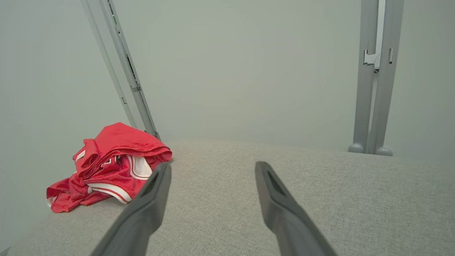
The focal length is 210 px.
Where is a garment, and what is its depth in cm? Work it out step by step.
Position in the image: (118, 158)
Endpoints: (68, 211), (144, 132)
Size in pixels = sqrt((144 - 68)^2 + (211 - 132)^2) = 110 px
Actual size: about 22.8 cm
Distance from the camera = focal length * actual size / size in pixels = 210 * 22.8 / 110 = 43.5 cm
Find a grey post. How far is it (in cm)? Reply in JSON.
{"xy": [363, 88], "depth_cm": 56.9}
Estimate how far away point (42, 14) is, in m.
0.80
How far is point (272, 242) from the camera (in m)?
0.24
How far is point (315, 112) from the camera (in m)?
0.68
